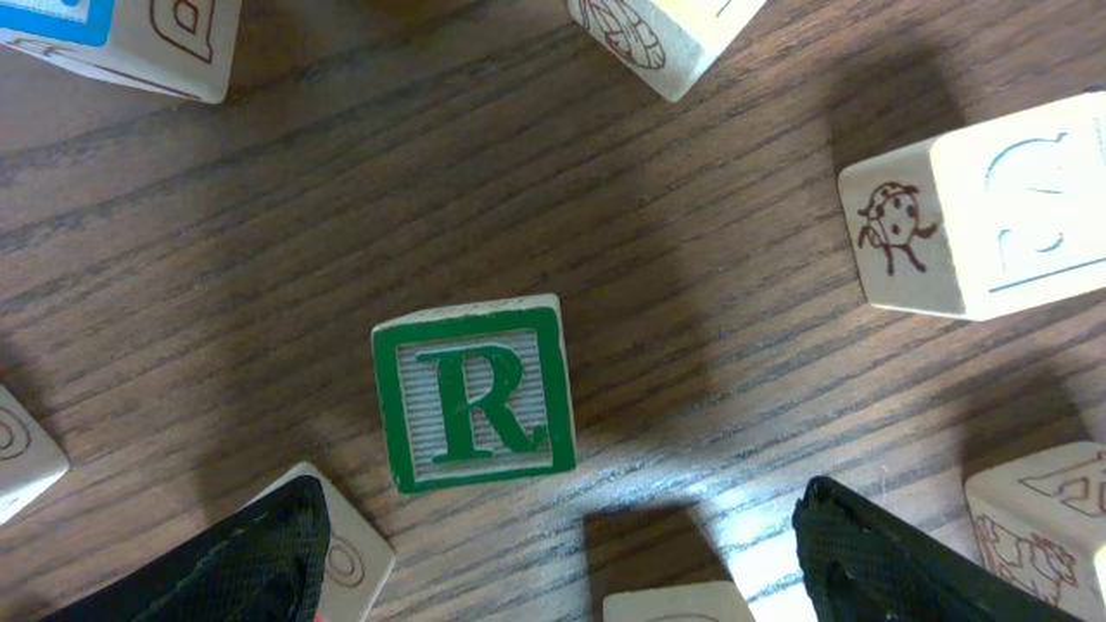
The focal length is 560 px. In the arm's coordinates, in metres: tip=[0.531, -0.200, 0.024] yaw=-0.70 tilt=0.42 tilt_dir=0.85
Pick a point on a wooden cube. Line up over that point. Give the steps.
Wooden cube: pixel (973, 208)
Where the gripper would land: (551, 463)
Offset right in the picture: about 0.065 m
Offset up in the picture: about 0.051 m
Picture right, in the arm's axes = (cos(yaw), sin(yaw)) = (cos(-0.70), sin(-0.70)) = (0.765, -0.644)
Picture up, in the arm's axes = (-sin(yaw), cos(yaw)) = (0.644, 0.765)
Move = offset right * picture right + offset up * picture up = 0.065 * (0.765, -0.644) + 0.051 * (0.644, 0.765) = (0.083, -0.003) m
Target = tip + move = (0.531, -0.200) + (0.083, -0.003) = (0.614, -0.203) m
Length of the move = sqrt(0.083^2 + (-0.003)^2) = 0.083 m
Lined up before the move (within 0.02 m)? 0.083 >= 0.02, so no
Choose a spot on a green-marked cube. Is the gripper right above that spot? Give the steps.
Green-marked cube: pixel (470, 360)
Where the gripper would land: (551, 463)
Offset right in the picture: about -0.013 m
Offset up in the picture: about 0.026 m
Picture right, in the arm's axes = (cos(yaw), sin(yaw)) = (cos(-0.70), sin(-0.70)) = (0.765, -0.644)
Picture up, in the arm's axes = (-sin(yaw), cos(yaw)) = (0.644, 0.765)
Move = offset right * picture right + offset up * picture up = -0.013 * (0.765, -0.644) + 0.026 * (0.644, 0.765) = (0.007, 0.028) m
Target = tip + move = (0.531, -0.200) + (0.007, 0.028) = (0.538, -0.172) m
Length of the move = sqrt(0.007^2 + 0.028^2) = 0.029 m
Lined up (within 0.02 m)? 0.029 >= 0.02, so no
